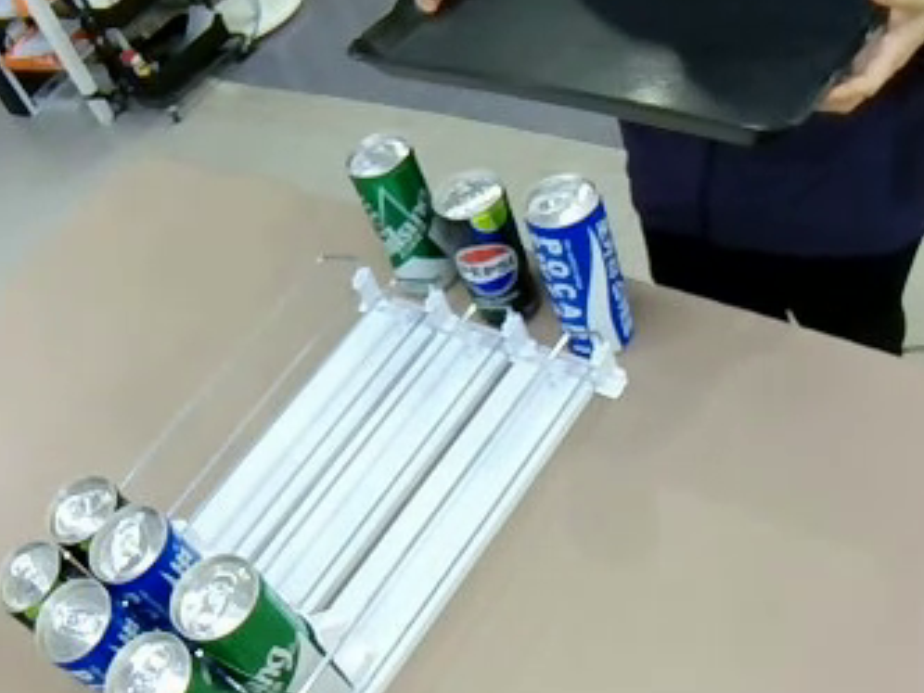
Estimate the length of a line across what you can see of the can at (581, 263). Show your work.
Physical size ≈ 5.1 cm
Edges: (541, 275), (616, 254)
Size in the image = √((616 - 541)² + (275 - 254)²) = 78 px
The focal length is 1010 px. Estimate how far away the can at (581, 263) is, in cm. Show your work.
Depth = focal length · physical size / size in the image = 1010 · 5.1 / 78 = 66.0 cm
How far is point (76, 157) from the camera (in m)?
2.777
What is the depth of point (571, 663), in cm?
60.2
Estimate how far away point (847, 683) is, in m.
0.517
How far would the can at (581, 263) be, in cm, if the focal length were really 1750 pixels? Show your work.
Depth = focal length · physical size / size in the image = 1750 · 5.1 / 78 = 114.4 cm
